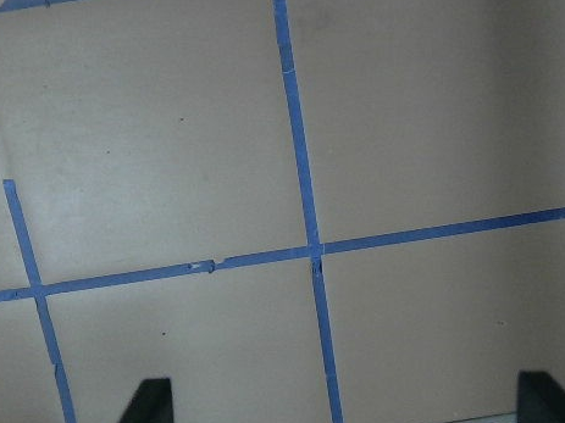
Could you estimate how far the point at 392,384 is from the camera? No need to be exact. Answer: 21 in
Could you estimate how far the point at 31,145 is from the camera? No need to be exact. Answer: 19 in
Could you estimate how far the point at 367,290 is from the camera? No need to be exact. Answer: 20 in
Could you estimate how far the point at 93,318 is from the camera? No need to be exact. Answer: 20 in
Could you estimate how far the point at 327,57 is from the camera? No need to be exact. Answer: 18 in
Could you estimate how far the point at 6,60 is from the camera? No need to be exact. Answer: 18 in
